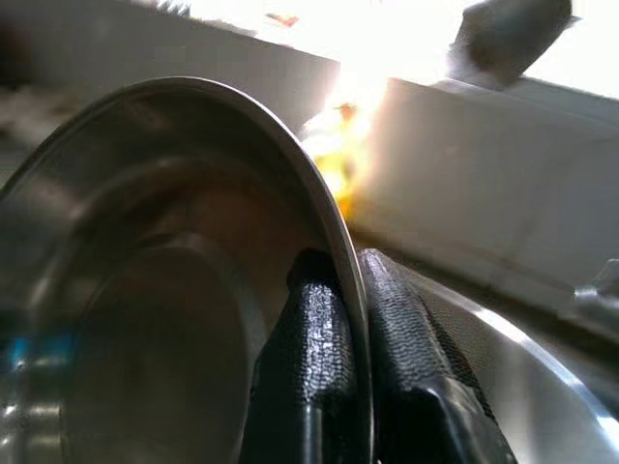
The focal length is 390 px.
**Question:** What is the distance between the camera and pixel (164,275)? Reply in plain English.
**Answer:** The camera is 6.1 in from pixel (164,275).

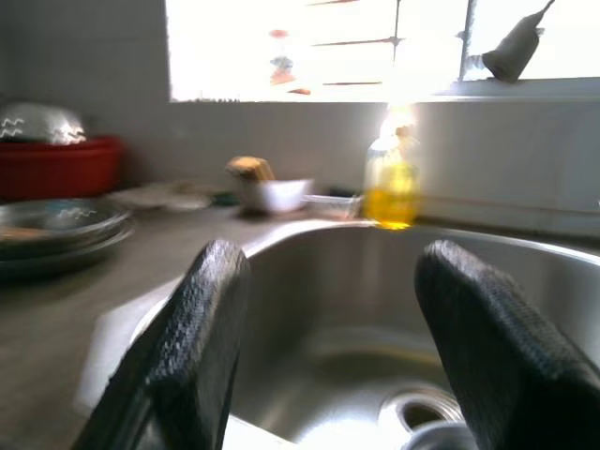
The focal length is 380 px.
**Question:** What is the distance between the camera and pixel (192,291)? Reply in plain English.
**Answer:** The camera is 2.8 in from pixel (192,291).

